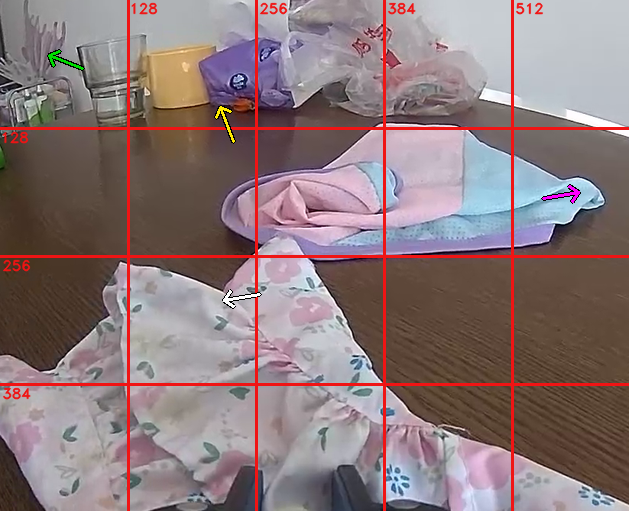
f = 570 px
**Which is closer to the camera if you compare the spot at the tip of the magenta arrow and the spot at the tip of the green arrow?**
the spot at the tip of the magenta arrow

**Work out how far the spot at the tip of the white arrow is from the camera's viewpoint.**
18.9 cm

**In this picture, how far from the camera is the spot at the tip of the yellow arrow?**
69.8 cm

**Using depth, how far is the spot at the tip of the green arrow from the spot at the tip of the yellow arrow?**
176.5 cm

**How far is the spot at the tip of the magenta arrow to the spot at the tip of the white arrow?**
27.6 cm

